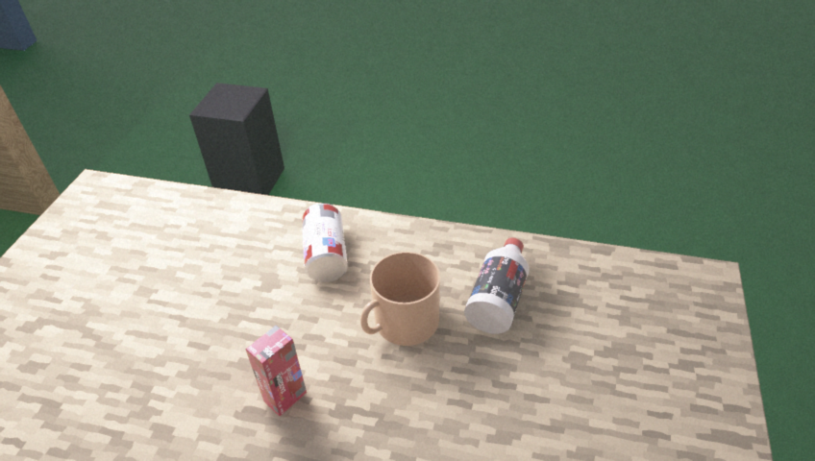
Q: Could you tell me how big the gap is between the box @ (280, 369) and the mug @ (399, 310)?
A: Roughly 0.104 m.
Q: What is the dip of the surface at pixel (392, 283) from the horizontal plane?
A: Roughly 89 degrees.
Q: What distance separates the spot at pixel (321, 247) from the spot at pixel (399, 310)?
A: Roughly 0.183 m.
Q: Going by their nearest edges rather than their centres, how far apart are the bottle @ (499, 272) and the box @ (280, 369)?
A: Roughly 0.244 m.
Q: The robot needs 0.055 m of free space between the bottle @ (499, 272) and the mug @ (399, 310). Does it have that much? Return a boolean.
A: False
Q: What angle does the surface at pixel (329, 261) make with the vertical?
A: Roughly 1 degree.
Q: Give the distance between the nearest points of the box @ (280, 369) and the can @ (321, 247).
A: Roughly 0.169 m.
